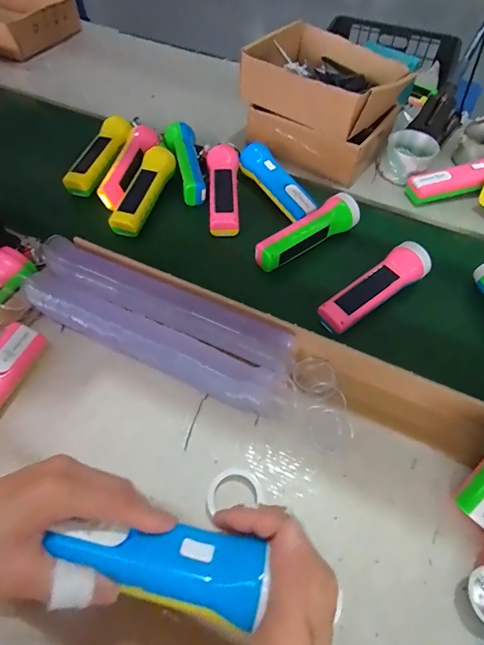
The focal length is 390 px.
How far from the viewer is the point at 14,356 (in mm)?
420

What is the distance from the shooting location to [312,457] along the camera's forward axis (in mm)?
401

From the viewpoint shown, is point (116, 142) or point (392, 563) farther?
point (116, 142)

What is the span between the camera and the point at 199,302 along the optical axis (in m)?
0.446

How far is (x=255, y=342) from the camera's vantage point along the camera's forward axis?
0.427 m

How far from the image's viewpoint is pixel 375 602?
0.341 meters

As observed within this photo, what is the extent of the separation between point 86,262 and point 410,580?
47.6cm

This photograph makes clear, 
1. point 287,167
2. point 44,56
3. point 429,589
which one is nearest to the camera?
point 429,589

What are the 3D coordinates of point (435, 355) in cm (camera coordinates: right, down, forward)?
(24.2, 4.1, 48.6)

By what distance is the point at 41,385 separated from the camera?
1.426 feet

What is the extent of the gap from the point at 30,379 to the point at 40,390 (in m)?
0.016

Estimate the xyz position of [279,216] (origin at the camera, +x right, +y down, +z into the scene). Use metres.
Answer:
(0.059, -0.166, 0.611)

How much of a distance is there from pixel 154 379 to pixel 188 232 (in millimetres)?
269

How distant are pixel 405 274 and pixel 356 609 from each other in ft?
1.204

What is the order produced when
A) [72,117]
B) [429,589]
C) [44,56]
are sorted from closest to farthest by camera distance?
[429,589] < [72,117] < [44,56]

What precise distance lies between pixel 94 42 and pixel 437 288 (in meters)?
0.982

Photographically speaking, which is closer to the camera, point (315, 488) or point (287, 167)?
point (315, 488)

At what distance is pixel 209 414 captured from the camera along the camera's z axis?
0.425 m

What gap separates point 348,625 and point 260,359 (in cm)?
24.6

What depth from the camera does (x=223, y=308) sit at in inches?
17.44

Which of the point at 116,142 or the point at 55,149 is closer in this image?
the point at 116,142

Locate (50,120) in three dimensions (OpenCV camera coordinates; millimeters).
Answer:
(-419, -443, 852)

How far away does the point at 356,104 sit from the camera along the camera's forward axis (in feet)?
1.774
